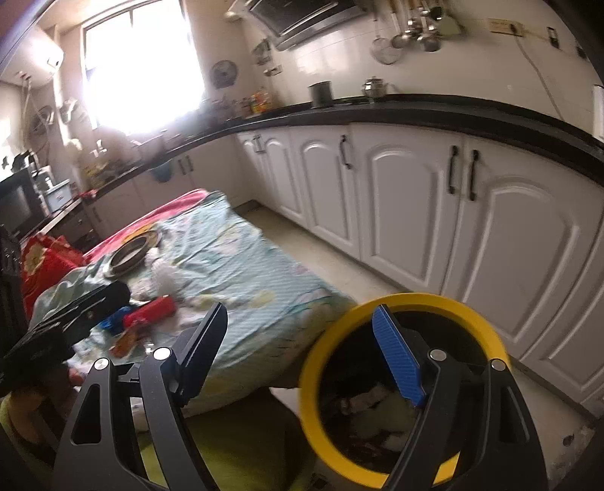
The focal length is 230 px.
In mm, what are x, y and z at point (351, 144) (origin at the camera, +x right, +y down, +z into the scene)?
(171, -350, 712)

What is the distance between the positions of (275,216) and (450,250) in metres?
1.31

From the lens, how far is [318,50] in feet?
3.71

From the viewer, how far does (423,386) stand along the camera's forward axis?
0.204ft

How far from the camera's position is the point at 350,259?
1.16 metres

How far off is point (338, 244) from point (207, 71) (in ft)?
6.68

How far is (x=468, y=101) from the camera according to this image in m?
0.64

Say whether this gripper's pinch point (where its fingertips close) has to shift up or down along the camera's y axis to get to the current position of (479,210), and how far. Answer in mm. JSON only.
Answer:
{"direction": "up", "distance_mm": 128}

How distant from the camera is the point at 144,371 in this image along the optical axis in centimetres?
6.1

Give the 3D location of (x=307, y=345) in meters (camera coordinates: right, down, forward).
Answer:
(0.008, 0.122, 0.273)

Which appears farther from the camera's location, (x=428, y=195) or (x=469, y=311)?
(x=428, y=195)

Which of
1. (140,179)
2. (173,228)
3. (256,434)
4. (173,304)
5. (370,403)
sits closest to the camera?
(256,434)

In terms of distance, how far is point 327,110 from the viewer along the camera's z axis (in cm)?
69.7

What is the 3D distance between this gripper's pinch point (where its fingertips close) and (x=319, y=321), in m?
0.16

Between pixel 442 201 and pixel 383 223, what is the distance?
0.27 meters

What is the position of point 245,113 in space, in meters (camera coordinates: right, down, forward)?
(-0.517, -1.280, 1.897)

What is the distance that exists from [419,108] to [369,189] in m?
0.35

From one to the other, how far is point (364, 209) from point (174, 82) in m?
2.10

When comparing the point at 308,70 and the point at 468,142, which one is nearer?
the point at 468,142

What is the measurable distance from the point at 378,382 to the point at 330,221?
0.79m

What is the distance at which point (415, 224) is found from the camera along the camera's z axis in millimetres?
651

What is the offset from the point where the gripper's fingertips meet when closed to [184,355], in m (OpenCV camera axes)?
(-0.047, 0.006, -0.053)

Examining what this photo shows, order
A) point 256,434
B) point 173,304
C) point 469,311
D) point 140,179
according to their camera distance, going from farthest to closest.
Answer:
point 140,179, point 173,304, point 469,311, point 256,434

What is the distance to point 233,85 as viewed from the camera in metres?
1.79

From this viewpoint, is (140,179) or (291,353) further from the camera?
(140,179)

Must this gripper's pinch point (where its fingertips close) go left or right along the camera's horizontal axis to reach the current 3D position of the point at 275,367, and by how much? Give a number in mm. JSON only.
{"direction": "left", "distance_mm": 30}

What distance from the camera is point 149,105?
1.48m
